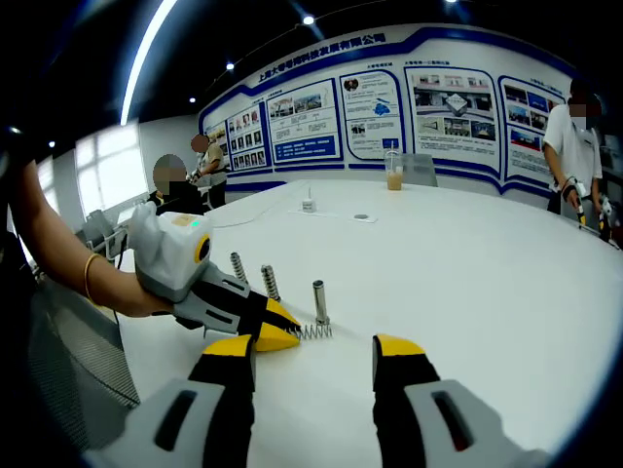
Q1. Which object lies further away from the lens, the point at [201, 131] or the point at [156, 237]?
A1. point at [201, 131]

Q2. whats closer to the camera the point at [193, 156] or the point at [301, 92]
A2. point at [301, 92]

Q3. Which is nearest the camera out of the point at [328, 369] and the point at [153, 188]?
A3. point at [328, 369]

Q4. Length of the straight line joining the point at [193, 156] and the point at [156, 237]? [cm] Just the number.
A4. 517

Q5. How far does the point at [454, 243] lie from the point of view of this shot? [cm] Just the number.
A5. 36

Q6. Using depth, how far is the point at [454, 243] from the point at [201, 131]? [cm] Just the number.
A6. 518

